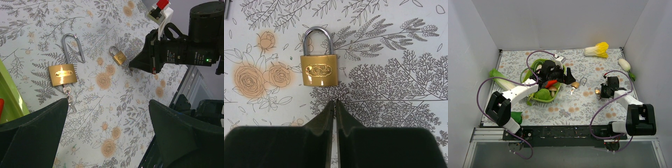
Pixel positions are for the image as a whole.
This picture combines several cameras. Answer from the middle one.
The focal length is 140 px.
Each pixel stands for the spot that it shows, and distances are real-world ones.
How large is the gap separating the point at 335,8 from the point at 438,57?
106 mm

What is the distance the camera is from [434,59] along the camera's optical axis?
12.9cm

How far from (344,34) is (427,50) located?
0.08 meters

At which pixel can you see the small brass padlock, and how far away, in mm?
[319, 70], 135 mm

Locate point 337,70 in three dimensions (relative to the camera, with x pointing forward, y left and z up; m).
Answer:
(0.136, -0.001, 0.015)

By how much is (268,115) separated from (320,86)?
3.43 inches

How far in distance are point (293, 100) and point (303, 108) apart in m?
0.01

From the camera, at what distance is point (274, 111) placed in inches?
6.82

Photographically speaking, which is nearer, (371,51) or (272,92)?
(371,51)

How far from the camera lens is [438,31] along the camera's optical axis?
121 mm

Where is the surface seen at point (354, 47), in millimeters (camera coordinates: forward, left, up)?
(135, -18, 38)

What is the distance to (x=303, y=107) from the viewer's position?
0.17m

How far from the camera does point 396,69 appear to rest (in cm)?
13.6

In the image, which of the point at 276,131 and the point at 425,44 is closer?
the point at 276,131

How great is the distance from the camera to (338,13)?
128 millimetres

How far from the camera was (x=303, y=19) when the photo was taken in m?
0.13

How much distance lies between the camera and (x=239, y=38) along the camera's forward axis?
0.489ft

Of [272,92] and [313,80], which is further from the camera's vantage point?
[272,92]
